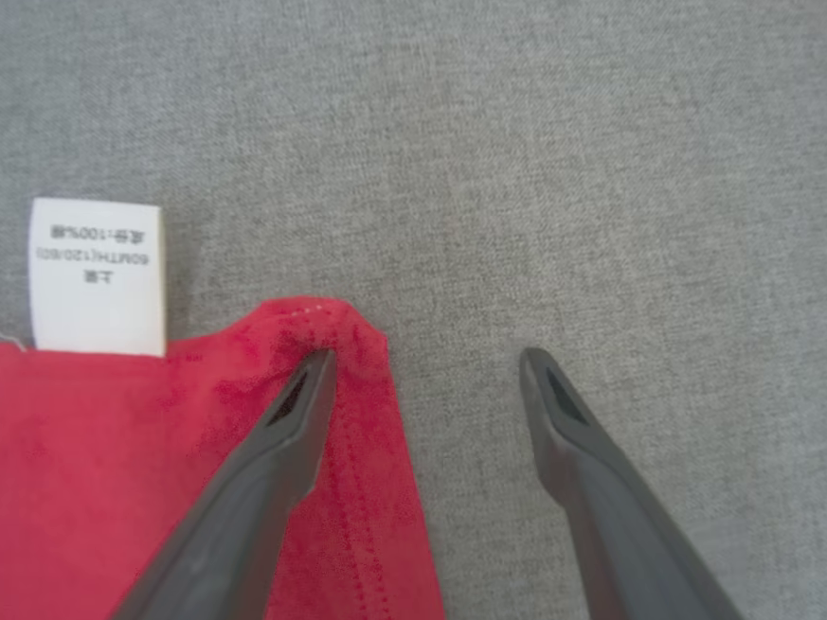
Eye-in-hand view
the white care label at <96, 237> breadth (millimeters): 26
the white care label at <96, 237> depth estimate (millimeters): 95
distance camera to the red garment at <28, 459> (millimeters): 102
